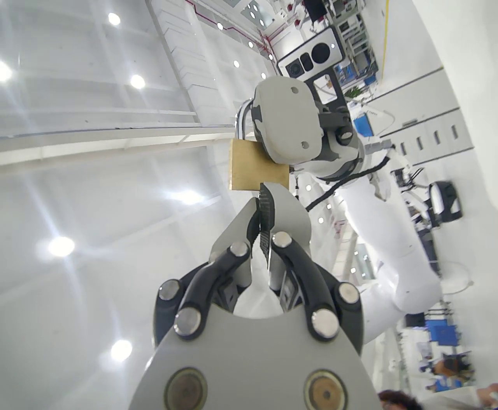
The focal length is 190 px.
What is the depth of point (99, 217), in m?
2.431
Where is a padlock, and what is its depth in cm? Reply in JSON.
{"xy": [249, 167], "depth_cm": 12.3}
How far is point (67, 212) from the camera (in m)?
2.199
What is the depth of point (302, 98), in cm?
12.4
